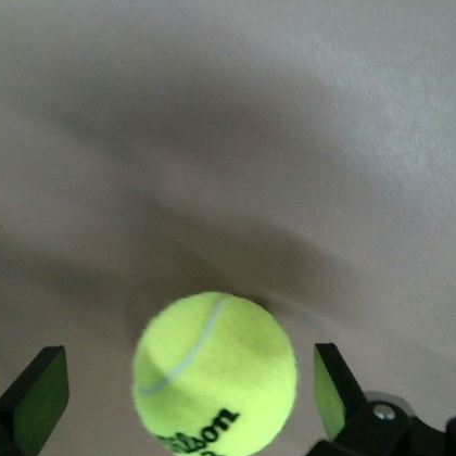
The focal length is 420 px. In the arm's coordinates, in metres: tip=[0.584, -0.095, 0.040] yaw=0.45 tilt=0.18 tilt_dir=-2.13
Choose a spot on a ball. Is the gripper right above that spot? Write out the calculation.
Ball: at (216, 374)
Going straight down, the gripper lands at: (190, 353)
Gap right in the picture ~ 0.011 m
Gap up in the picture ~ -0.002 m
Picture right, in the arm's axes = (cos(yaw), sin(yaw)) = (cos(0.45), sin(0.45)) = (0.900, 0.435)
Picture up, in the arm's axes = (-sin(yaw), cos(yaw)) = (-0.435, 0.900)
Move = gap right * picture right + gap up * picture up = 0.011 * (0.900, 0.435) + (-0.002) * (-0.435, 0.900) = (0.011, 0.003) m
New position = tip + move = (0.584, -0.095) + (0.011, 0.003) = (0.595, -0.092) m
Length of the move = sqrt(0.011**2 + 0.003**2) = 0.011 m
Lined up (within 0.02 m)? 0.011 < 0.02, so yes
